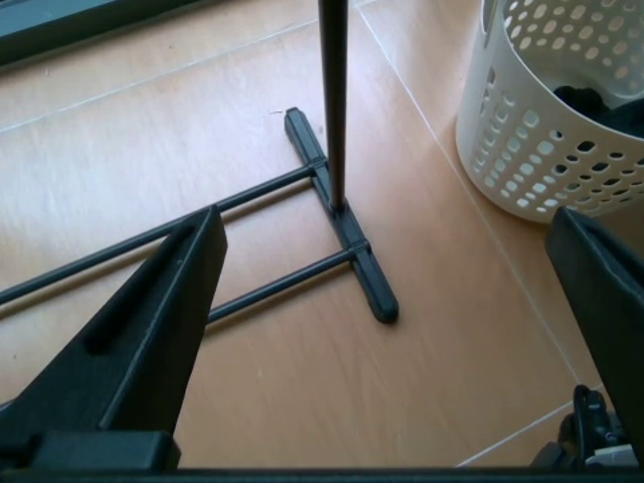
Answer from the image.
Next, the distance between the surface at (x=510, y=86) and the surface at (x=207, y=98).
[A] 30.4 cm
[B] 58.7 cm
Answer: B
What depth does the camera see the surface at (x=2, y=391) at?
[A] 146.8 cm
[B] 72.7 cm
Answer: B
What's the distance from my viewpoint to the surface at (x=510, y=86)?
[A] 122.7 cm
[B] 188.4 cm
[C] 52.1 cm
[D] 80.0 cm
Answer: C
